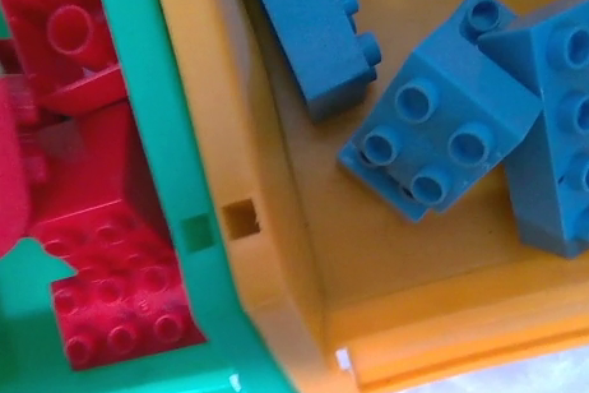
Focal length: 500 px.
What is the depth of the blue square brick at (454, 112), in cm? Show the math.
Physical span ~ 3.1 cm
Endpoints: (403, 67), (504, 156)
Span in pixels = sqrt((504 - 403)**2 + (156 - 67)**2) = 135 px
Distance from the camera = focal length * physical span / span in pixels = 500 * 3.1 / 135 = 11.5 cm
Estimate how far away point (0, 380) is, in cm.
17.6
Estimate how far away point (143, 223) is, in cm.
14.1
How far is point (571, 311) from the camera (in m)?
0.13
